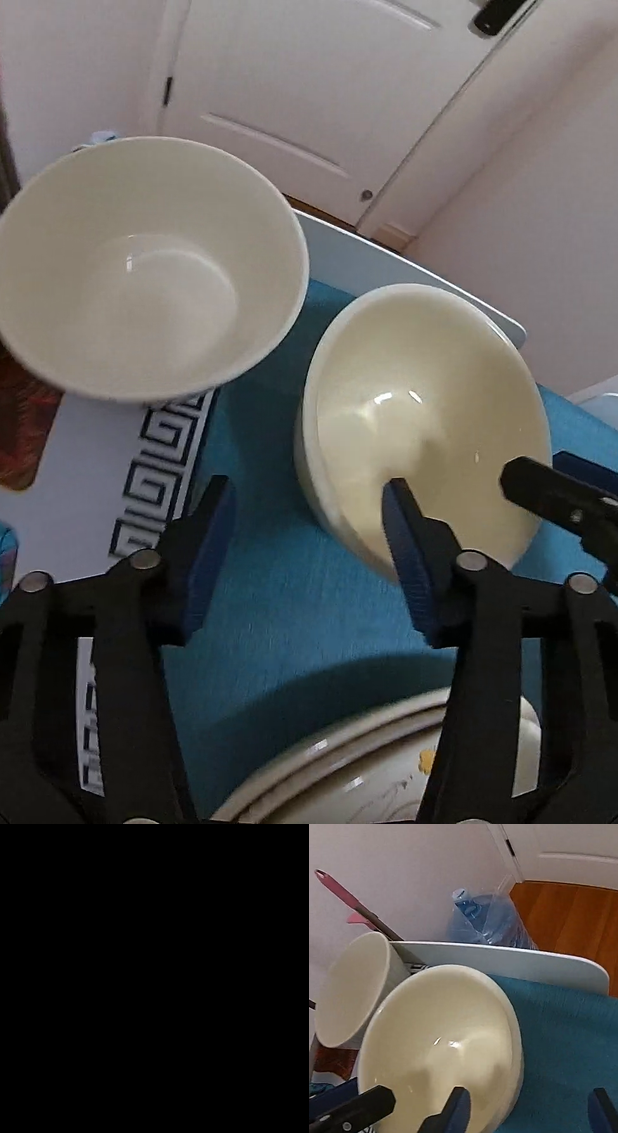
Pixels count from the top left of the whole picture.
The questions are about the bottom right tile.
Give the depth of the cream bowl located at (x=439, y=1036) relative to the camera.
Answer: 7.0 in
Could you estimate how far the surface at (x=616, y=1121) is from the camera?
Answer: 2.7 in
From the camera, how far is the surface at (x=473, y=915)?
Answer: 31.1 in
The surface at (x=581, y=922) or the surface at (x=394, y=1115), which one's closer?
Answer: The surface at (x=394, y=1115)
